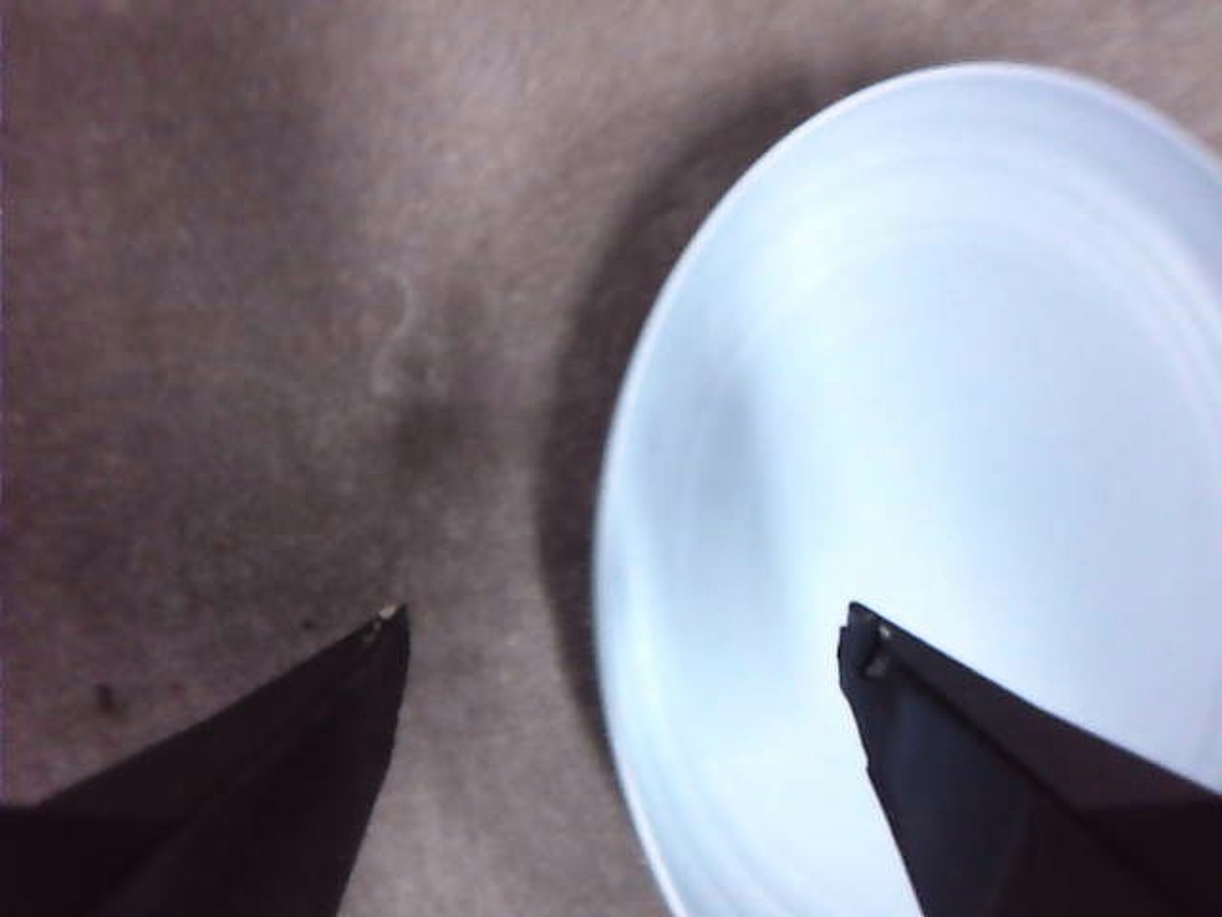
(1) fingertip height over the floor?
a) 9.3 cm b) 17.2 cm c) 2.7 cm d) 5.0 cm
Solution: c)
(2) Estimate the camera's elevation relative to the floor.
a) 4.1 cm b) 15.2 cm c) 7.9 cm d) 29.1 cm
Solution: b)
